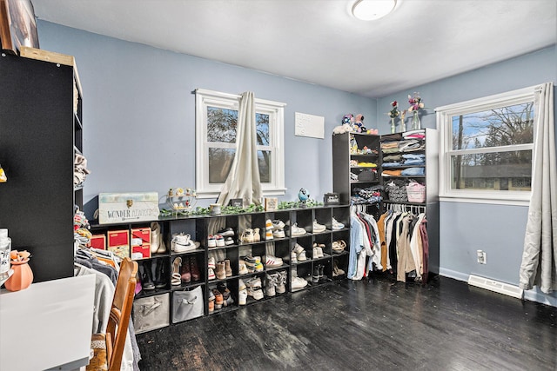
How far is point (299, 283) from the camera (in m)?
3.26
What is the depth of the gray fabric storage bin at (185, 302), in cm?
253.3
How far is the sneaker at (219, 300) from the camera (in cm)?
273.8
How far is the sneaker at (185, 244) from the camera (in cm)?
260.4
